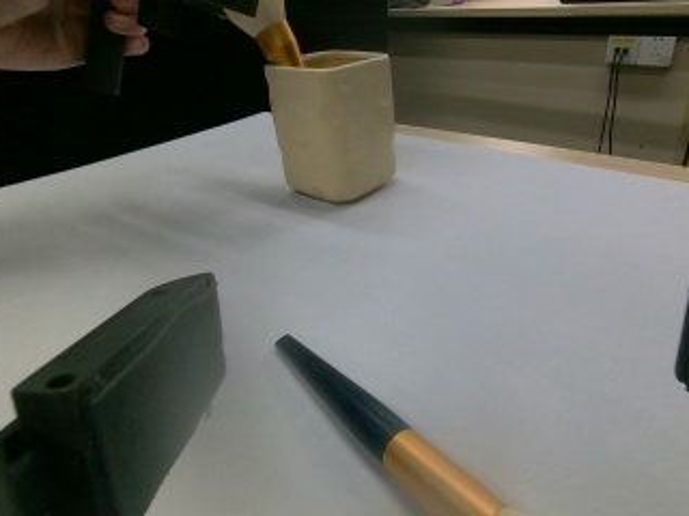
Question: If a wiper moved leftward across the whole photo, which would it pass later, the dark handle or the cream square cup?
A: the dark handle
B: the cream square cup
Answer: A

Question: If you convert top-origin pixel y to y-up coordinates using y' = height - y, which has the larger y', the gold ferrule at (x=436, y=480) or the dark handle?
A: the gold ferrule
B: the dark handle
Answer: B

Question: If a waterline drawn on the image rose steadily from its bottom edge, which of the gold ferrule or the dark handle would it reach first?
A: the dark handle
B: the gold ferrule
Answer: B

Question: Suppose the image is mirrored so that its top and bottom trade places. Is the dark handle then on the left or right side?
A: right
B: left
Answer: B

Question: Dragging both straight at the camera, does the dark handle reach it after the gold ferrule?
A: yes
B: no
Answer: A

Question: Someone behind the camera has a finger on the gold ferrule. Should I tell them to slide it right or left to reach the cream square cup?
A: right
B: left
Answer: B

